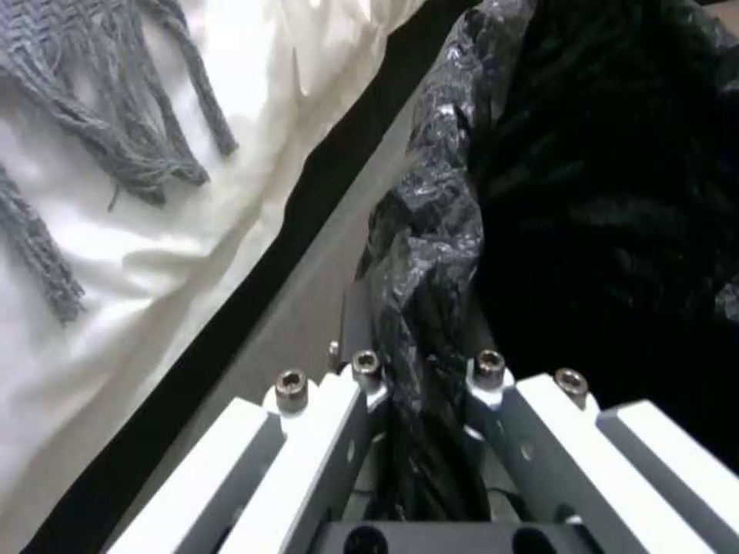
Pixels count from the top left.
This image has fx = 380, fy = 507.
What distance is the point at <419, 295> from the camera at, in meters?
0.09 m

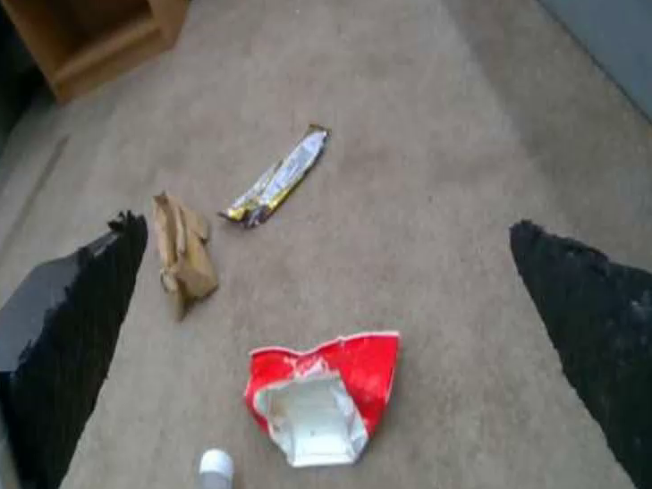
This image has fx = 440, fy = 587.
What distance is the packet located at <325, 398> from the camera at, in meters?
0.39 m

